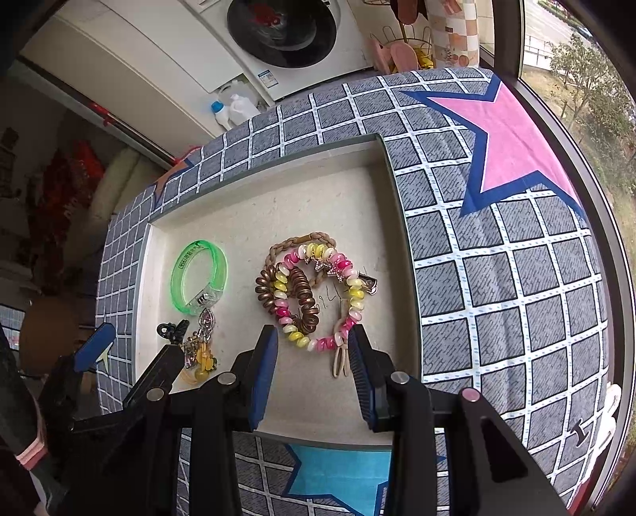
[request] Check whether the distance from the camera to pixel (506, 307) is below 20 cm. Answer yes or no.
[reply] yes
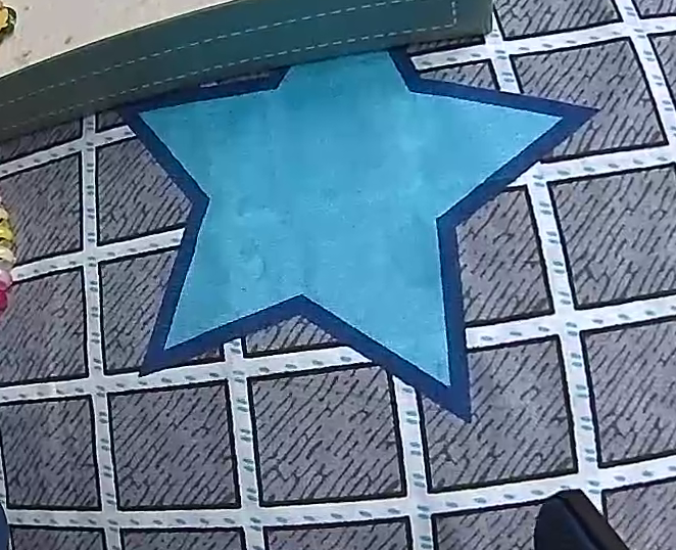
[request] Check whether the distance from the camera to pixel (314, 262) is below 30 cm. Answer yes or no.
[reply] yes
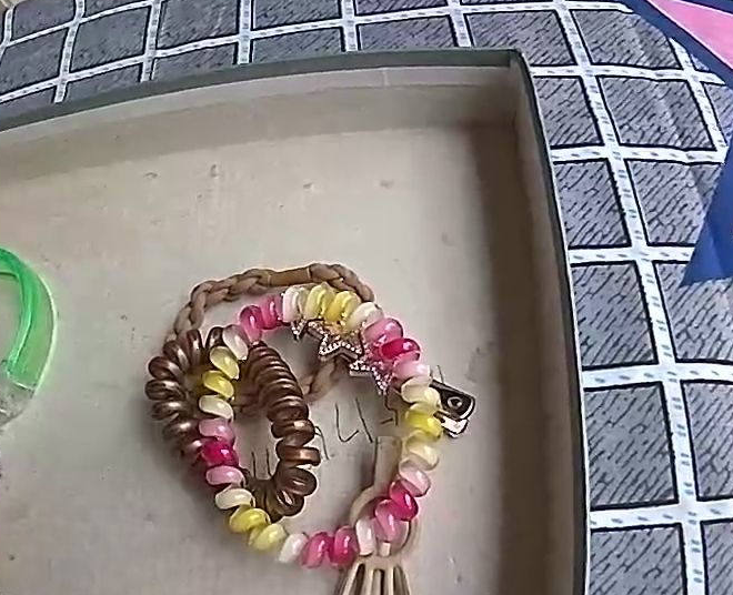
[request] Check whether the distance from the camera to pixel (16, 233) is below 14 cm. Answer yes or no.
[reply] no
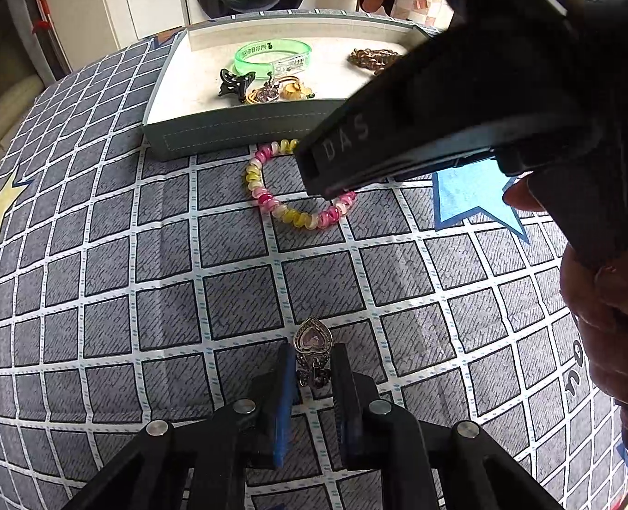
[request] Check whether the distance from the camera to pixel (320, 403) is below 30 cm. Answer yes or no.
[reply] yes
